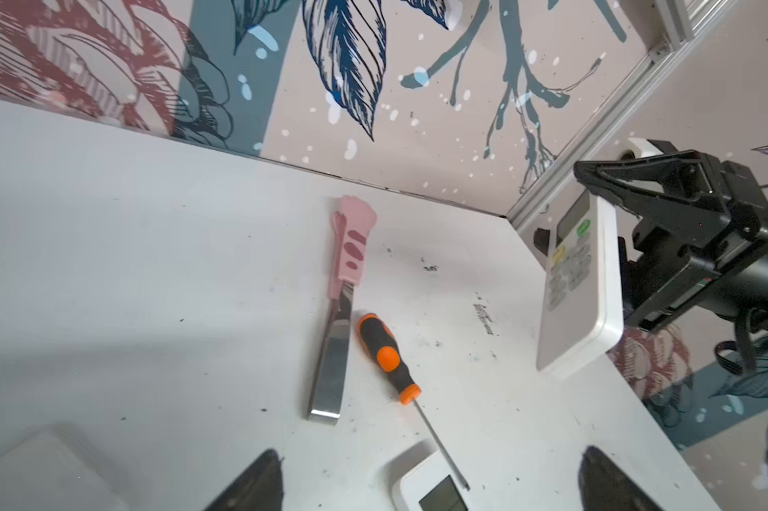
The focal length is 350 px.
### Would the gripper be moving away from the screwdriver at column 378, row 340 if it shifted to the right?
yes

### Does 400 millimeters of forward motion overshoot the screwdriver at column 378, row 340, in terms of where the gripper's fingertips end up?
yes

